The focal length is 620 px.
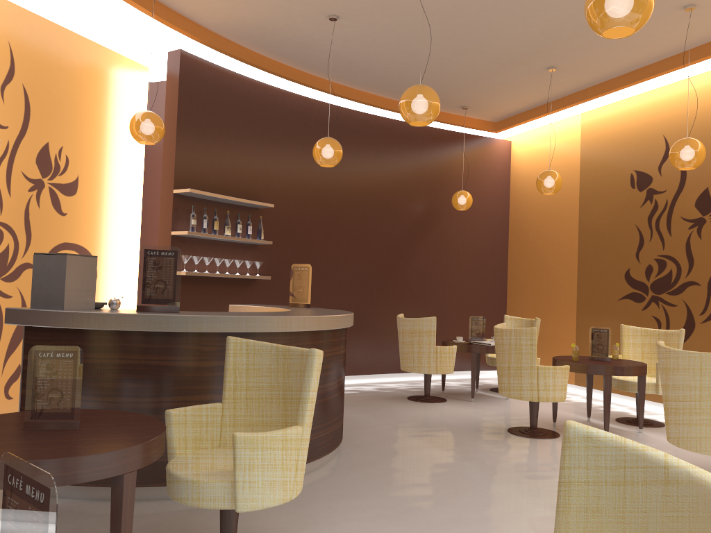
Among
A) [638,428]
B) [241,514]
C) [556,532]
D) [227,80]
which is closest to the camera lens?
[556,532]

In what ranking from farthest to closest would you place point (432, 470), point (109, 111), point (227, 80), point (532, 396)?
point (227, 80) → point (109, 111) → point (532, 396) → point (432, 470)

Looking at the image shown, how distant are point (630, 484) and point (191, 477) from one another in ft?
6.31

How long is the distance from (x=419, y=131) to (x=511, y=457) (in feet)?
18.3

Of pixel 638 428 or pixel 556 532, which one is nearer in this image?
pixel 556 532

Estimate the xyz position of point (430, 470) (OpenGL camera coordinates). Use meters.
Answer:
(0.54, -1.48, -4.45)

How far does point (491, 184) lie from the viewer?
32.1ft

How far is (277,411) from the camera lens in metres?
3.12

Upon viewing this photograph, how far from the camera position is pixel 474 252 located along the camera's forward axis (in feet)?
31.6

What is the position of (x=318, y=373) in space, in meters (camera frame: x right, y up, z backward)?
(-0.17, -0.49, -2.79)

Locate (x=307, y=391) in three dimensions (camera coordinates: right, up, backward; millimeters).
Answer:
(-211, -553, -2734)

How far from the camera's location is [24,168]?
5.79 m

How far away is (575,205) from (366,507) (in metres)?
6.24

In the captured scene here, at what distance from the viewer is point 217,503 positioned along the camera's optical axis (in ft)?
8.43

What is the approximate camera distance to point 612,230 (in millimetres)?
7990

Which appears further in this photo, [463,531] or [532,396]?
[532,396]

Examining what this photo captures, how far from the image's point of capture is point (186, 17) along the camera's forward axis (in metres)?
6.29

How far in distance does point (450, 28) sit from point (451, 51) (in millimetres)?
623

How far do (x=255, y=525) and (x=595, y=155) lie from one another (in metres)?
6.91

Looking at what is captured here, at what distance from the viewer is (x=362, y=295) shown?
8.64 metres

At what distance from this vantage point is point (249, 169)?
24.4 ft

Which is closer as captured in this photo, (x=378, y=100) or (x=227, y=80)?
(x=227, y=80)

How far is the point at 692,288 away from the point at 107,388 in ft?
20.4
